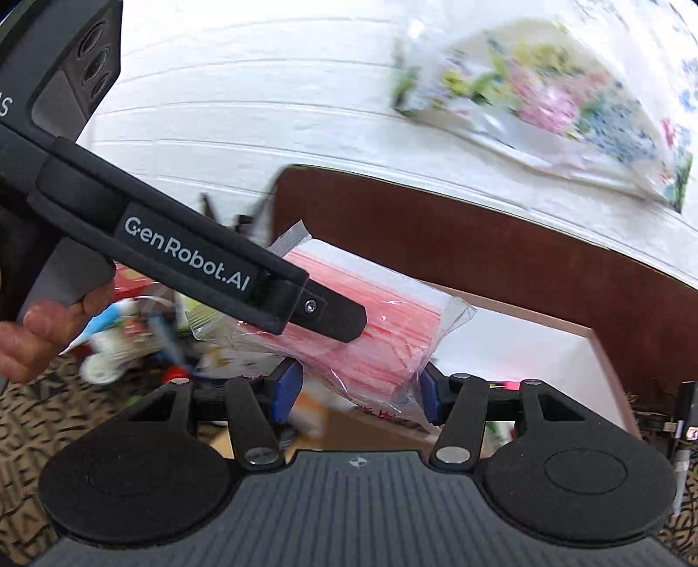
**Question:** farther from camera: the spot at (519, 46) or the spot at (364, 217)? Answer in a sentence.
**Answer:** The spot at (364, 217) is the farther one.

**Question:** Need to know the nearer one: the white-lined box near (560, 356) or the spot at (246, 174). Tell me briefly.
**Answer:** Going with the white-lined box near (560, 356).

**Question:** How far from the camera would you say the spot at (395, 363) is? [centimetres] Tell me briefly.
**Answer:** 12.4 cm, roughly.

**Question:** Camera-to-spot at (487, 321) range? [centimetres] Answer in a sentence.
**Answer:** It's 43.1 cm away.

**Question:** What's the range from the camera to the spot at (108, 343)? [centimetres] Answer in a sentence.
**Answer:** I'd say 30.8 cm.

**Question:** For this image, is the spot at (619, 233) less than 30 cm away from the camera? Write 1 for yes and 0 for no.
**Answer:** 0

